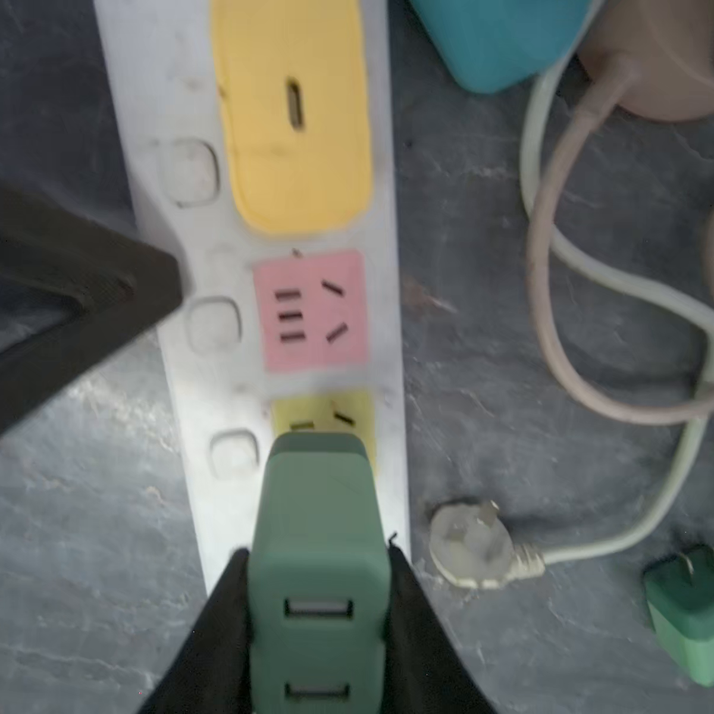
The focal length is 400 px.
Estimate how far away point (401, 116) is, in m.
0.14
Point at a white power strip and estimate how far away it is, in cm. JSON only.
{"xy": [155, 33], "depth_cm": 10.8}
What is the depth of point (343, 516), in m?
0.08
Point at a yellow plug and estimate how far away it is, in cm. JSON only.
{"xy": [286, 46], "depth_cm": 7.7}
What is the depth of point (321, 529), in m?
0.08
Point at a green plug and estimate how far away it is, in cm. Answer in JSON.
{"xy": [710, 606], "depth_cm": 18.4}
